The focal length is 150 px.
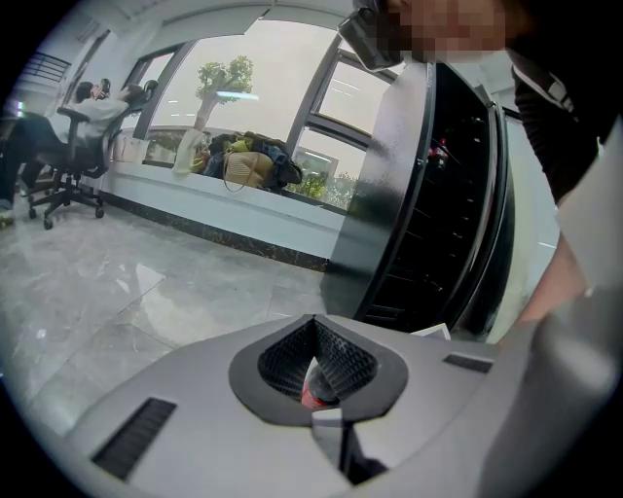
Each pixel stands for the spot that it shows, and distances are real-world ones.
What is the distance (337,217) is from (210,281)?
2.319 feet

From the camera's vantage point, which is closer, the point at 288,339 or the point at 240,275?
the point at 288,339

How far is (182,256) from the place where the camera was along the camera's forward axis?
56.0 cm

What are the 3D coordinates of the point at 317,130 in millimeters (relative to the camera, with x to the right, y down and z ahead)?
(36, -871, 917)

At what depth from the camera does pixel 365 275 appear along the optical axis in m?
0.372

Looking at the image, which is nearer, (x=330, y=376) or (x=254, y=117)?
(x=330, y=376)

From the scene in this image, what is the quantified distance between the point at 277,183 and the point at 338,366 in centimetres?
94.5

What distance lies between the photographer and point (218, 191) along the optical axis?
0.716m

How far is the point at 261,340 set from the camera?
68 millimetres

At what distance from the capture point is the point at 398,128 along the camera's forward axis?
32.2cm

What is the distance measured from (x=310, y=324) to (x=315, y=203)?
3.425 feet

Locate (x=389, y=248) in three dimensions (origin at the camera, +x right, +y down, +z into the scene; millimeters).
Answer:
(175, 0, 313)

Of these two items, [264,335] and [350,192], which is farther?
[350,192]

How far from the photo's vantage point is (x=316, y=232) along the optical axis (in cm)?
85.7

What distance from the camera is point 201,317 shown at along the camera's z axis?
1.127 feet

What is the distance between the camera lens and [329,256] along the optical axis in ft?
2.992

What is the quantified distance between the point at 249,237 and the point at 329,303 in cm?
58.8
